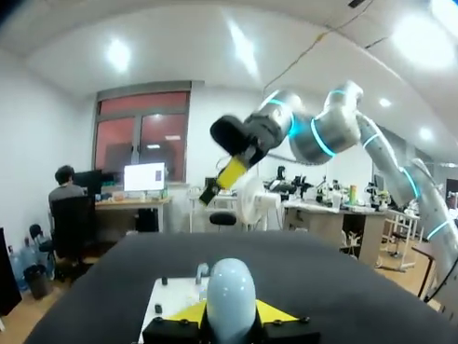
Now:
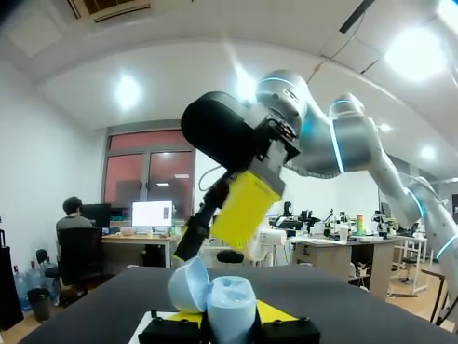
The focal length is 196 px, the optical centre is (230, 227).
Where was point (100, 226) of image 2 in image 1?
[92, 193]
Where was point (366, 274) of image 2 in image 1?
[356, 244]
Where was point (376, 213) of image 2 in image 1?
[369, 184]
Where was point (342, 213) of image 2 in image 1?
[335, 181]
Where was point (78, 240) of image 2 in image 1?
[72, 213]
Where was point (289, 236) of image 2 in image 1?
[282, 200]
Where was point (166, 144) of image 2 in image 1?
[157, 107]
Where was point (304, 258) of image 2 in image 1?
[297, 223]
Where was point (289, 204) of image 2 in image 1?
[282, 168]
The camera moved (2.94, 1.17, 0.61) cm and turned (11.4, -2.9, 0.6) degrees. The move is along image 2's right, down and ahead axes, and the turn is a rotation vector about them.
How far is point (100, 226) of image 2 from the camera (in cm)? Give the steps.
Match in image 1: (92, 193)
Lens distortion: too large to triangulate
Estimated depth ≈ 220.6 cm
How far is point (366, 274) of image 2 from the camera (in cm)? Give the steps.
Match in image 1: (356, 244)
Lens distortion: too large to triangulate
Estimated depth ≈ 154.7 cm
